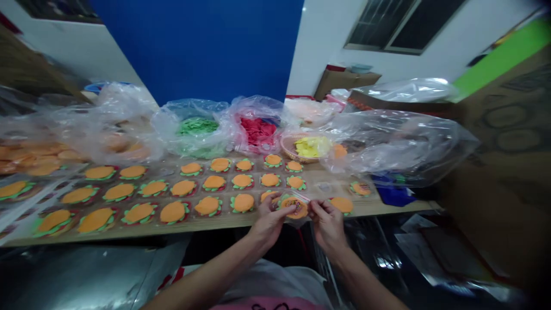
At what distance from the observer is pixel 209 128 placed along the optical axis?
0.379 metres

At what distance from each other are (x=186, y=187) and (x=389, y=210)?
0.499m

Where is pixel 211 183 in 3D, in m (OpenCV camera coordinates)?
(-0.148, 0.098, 0.344)

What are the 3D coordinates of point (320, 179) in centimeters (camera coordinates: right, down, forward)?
(15.0, 9.7, 39.6)

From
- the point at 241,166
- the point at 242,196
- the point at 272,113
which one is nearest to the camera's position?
the point at 242,196

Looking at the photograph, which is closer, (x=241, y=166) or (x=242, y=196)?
(x=242, y=196)

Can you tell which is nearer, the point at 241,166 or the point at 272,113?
the point at 241,166

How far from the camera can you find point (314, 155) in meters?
0.419

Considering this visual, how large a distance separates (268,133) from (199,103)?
0.236m

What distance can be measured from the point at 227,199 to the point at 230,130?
9.68 inches

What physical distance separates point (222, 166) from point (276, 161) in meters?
0.149

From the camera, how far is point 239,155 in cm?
38.8

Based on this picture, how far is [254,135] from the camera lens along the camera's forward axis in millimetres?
454

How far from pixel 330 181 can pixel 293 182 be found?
118 millimetres

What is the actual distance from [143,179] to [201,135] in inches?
7.80

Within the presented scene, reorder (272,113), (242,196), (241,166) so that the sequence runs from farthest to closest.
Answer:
(272,113), (241,166), (242,196)

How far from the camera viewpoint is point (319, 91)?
0.791 m

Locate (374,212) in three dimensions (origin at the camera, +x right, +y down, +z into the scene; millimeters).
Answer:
(248, 179, 317)

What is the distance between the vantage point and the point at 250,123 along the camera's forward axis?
46.3cm

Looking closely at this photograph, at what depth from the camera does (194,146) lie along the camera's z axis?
0.363 m

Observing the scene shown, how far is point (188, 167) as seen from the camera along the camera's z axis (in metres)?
0.354

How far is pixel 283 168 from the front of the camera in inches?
15.30
